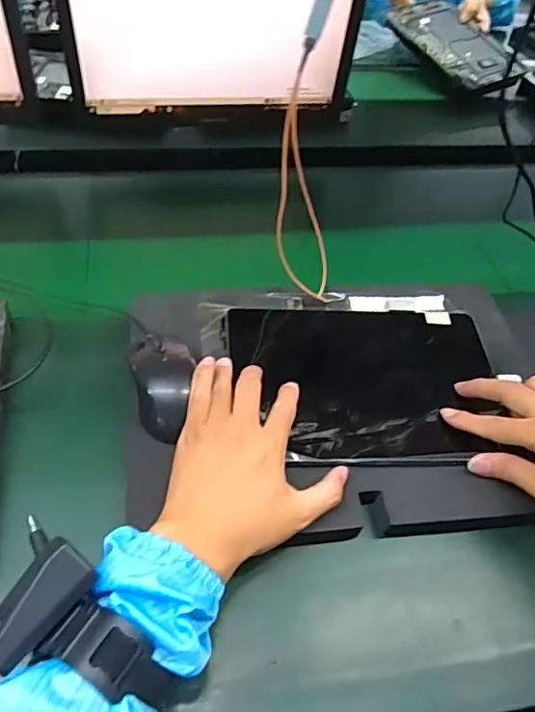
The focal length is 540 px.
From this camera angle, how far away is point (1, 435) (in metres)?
0.447

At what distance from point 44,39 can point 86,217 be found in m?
0.238

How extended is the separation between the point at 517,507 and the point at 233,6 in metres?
0.624

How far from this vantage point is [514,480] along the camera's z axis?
0.433m

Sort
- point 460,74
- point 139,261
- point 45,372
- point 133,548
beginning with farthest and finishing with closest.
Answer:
point 460,74 → point 139,261 → point 45,372 → point 133,548

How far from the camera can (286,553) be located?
438mm

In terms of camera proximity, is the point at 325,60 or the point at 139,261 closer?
the point at 325,60

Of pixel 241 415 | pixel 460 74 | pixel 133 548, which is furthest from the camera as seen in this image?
pixel 460 74

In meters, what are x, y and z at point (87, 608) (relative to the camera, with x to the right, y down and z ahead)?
(-0.108, 0.150, 0.318)

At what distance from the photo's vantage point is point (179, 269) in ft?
2.712

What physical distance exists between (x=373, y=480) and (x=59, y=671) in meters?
0.261

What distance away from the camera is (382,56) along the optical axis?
1035mm

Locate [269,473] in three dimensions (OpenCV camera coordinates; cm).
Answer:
(0.1, 8.5, 39.0)

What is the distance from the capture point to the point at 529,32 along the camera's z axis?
1.195 meters

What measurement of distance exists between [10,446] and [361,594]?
31.1 centimetres

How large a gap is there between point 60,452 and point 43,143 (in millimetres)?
555

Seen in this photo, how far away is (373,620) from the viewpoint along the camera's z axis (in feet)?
1.364

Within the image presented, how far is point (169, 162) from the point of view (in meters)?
0.871

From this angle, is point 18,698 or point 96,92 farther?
point 96,92

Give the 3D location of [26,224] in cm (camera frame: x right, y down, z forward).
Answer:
(-35.6, -19.4, 78.4)

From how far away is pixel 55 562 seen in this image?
314mm

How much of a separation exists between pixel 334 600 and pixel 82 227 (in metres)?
0.642

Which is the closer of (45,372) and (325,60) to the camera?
(45,372)
